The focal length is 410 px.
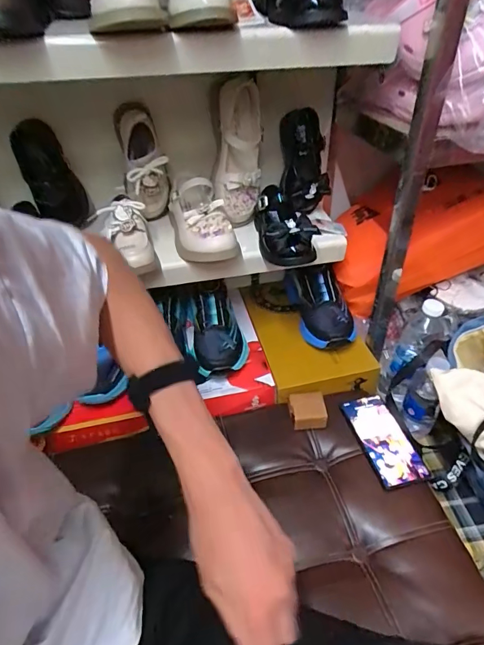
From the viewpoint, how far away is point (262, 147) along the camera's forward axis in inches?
26.25

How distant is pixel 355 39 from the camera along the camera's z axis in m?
0.483

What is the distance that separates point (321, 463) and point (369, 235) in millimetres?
445

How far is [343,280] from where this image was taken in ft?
2.606

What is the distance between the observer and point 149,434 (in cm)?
69.7

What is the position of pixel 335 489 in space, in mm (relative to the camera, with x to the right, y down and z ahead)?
(142, 254, 620)

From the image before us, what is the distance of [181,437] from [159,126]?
514mm

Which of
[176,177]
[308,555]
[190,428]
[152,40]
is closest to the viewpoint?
[190,428]

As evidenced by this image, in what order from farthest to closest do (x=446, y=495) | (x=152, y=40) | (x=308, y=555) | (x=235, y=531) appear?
(x=446, y=495), (x=308, y=555), (x=152, y=40), (x=235, y=531)

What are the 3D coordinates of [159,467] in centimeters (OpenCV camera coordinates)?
(-12.9, 22.8, 64.0)

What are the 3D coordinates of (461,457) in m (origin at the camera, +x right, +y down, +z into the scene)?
(0.335, 0.207, 0.623)

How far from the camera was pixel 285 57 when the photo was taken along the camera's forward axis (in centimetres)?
47.7

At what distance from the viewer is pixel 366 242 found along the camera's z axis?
80.4 cm

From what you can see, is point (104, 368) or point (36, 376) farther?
point (104, 368)

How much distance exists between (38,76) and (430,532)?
29.47 inches

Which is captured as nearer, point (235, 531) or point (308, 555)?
point (235, 531)

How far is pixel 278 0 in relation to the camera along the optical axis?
0.510 m

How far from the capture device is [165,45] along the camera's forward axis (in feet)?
1.540

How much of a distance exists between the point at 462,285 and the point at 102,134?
72.9 cm

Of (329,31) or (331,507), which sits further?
(331,507)

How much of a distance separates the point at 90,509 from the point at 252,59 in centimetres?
52.7

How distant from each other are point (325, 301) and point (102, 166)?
51.3cm

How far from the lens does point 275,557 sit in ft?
1.057
